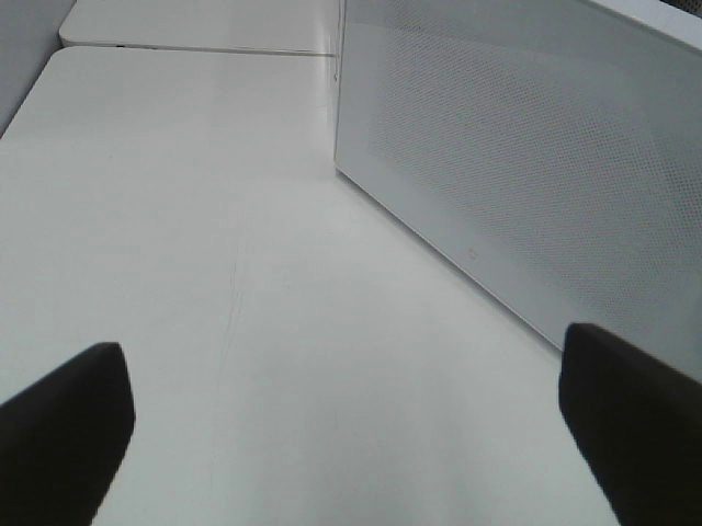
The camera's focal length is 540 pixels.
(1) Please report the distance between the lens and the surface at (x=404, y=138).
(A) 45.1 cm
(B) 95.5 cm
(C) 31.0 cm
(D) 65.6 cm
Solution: A
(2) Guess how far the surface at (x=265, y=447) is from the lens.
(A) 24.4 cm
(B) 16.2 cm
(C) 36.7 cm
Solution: C
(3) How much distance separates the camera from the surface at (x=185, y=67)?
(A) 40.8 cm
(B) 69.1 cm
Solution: B
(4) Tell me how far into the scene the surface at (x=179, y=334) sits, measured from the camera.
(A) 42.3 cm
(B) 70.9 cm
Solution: A
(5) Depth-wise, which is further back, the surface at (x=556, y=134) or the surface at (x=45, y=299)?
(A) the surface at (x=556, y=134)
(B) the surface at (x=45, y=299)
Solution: B
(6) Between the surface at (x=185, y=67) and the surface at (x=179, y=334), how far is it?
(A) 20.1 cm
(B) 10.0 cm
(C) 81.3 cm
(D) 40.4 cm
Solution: D
